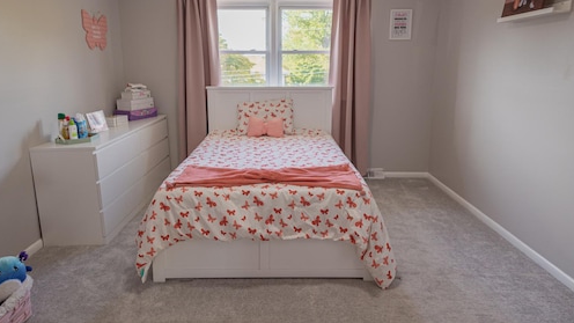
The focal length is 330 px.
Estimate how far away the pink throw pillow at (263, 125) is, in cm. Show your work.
Edge pixels: (247, 126), (284, 127)
Real span ≈ 38.1 cm
Span in pixels = sqrt((284 - 247)^2 + (127 - 126)^2) = 37 px
Distance = focal length * real span / span in pixels = 330 * 38.1 / 37 = 339.8 cm
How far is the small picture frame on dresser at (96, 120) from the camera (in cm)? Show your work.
Edge pixels: (93, 111), (99, 132)
Real span ≈ 18.4 cm
Span in pixels = sqrt((99 - 93)^2 + (132 - 111)^2) = 22 px
Distance = focal length * real span / span in pixels = 330 * 18.4 / 22 = 276.0 cm
